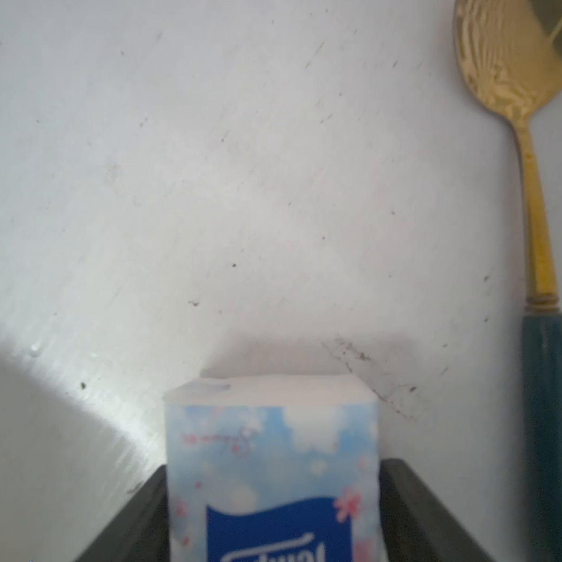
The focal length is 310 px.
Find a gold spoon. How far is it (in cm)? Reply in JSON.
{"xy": [522, 41], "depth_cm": 8.9}
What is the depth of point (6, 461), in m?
0.101
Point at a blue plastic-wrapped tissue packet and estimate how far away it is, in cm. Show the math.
Pixel: (235, 500)
Opposite edges: (166, 471), (378, 467)
Size in pixels = √((378 - 166)² + (471 - 467)²) = 212 px
Physical size ≈ 4.5 cm
Depth = focal length × physical size / size in pixels = 310 × 4.5 / 212 = 6.6 cm
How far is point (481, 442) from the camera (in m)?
0.095
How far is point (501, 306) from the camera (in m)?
0.096
